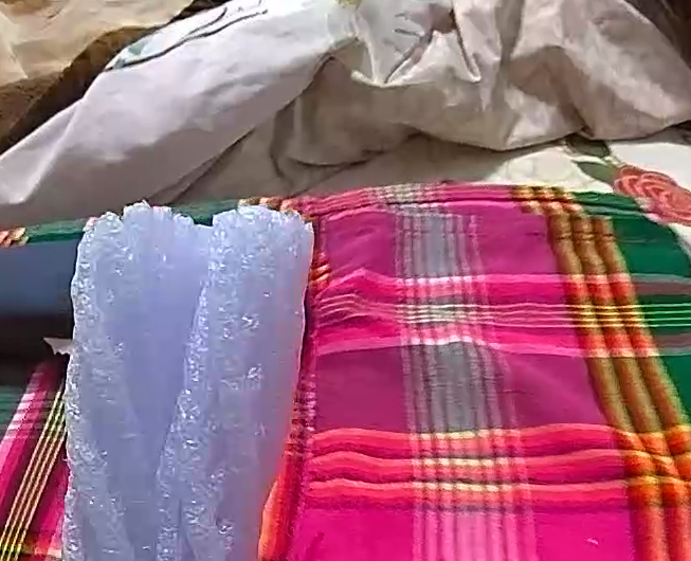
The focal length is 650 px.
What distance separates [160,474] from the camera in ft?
0.270

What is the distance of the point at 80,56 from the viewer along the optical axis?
1.493 feet

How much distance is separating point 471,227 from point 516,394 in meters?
0.091

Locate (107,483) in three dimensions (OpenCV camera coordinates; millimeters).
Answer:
(-32, 27, 80)

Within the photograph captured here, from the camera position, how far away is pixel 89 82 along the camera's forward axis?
43.9 centimetres

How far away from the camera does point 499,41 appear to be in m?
0.557

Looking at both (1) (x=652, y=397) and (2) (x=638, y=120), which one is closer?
(1) (x=652, y=397)

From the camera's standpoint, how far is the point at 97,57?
45.6cm

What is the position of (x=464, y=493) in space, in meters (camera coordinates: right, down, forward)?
(0.035, 0.057, 0.176)

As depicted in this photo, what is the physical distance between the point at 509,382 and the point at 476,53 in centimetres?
40.8

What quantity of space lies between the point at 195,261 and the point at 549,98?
572mm

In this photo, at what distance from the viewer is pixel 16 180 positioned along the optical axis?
39.7cm

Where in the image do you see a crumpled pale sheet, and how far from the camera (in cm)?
(455, 48), 53.6 cm

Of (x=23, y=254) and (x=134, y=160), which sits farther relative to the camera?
(x=134, y=160)

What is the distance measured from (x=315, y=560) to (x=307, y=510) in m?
0.016

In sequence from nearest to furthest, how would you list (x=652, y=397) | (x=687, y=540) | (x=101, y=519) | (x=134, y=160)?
(x=101, y=519)
(x=687, y=540)
(x=652, y=397)
(x=134, y=160)

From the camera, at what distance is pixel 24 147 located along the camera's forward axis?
1.331ft

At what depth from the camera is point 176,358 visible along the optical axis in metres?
0.086
